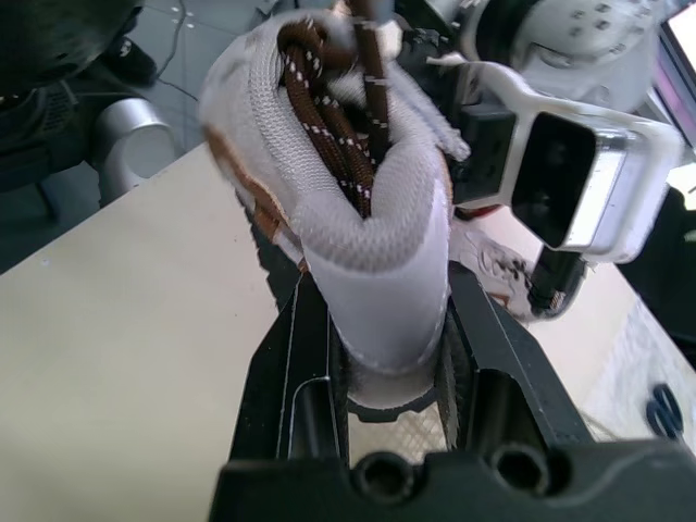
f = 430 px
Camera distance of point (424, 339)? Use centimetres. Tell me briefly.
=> The depth of point (424, 339) is 7.1 centimetres.
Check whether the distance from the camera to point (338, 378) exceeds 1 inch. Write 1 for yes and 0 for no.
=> 1
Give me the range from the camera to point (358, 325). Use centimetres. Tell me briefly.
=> Point (358, 325) lies at roughly 6.7 centimetres from the camera.
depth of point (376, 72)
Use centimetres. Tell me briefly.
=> The camera sees point (376, 72) at a depth of 7.3 centimetres.
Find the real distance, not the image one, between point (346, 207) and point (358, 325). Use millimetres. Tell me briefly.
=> The distance of point (346, 207) from point (358, 325) is about 19 millimetres.
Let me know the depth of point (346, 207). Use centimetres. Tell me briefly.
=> The camera sees point (346, 207) at a depth of 6.4 centimetres.
